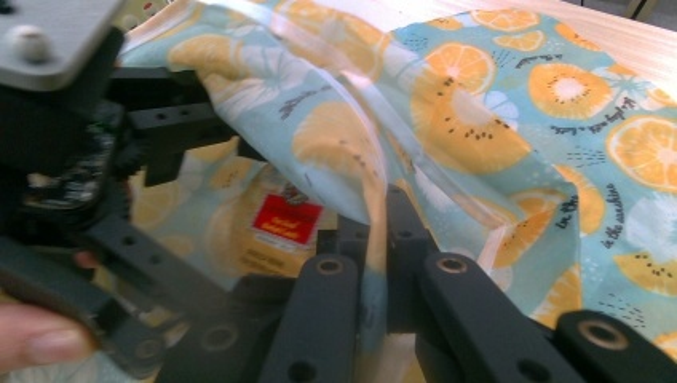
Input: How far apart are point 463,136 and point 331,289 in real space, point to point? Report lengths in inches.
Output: About 4.6 in
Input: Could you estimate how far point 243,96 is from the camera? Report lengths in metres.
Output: About 0.131 m
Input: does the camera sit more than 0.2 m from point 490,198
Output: No
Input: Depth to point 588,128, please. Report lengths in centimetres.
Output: About 19.3 cm
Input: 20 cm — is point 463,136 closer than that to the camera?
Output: Yes
